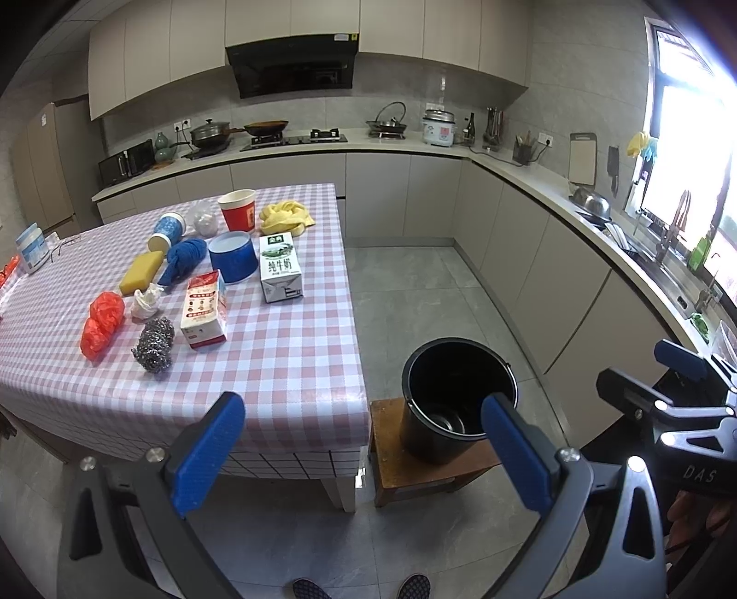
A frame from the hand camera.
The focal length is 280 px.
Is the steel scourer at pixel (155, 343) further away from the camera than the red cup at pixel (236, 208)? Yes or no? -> no
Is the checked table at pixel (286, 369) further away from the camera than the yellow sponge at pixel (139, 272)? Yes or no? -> no
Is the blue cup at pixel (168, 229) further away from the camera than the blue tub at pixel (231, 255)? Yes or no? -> yes
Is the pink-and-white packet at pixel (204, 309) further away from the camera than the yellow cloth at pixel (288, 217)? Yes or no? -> no
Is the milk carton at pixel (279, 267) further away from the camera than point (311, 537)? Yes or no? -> no
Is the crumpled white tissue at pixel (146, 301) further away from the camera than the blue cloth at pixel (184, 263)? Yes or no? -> no
